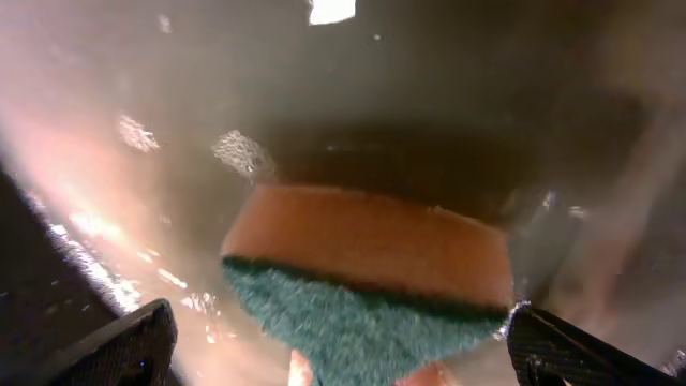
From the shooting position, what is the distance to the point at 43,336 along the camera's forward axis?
103 mm

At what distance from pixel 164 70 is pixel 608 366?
9.7 cm

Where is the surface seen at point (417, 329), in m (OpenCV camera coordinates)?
(0.015, 0.027, 0.068)

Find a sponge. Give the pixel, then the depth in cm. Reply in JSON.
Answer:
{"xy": [369, 267], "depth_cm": 6.7}

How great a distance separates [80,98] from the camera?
0.07 m

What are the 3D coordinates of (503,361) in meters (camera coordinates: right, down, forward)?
(0.050, 0.052, 0.105)

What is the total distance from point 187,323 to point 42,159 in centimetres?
7.2

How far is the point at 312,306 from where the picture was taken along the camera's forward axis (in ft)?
0.23

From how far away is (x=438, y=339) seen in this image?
68mm

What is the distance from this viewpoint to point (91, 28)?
63mm

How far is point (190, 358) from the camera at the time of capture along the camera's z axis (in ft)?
0.48

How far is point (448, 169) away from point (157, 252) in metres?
0.09

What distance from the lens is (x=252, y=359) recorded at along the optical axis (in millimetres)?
136

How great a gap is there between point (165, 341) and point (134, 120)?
5.7cm

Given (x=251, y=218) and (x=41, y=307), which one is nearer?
(x=251, y=218)

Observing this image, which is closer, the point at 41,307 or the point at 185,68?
the point at 185,68

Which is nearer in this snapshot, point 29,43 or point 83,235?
point 29,43

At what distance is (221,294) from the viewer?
111mm
